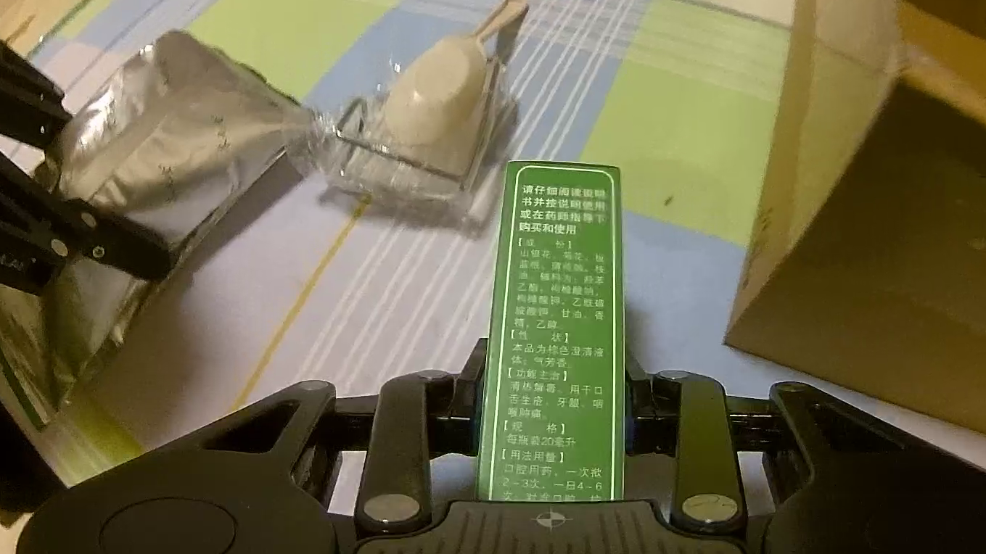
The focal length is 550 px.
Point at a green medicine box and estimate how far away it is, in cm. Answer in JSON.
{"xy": [559, 286], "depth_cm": 11.2}
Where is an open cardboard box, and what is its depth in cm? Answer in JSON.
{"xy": [951, 228], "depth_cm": 10.0}
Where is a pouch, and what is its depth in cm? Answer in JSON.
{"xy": [167, 141], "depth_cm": 17.4}
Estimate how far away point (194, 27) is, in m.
0.300
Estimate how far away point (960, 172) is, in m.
0.089
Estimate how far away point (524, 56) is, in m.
0.278
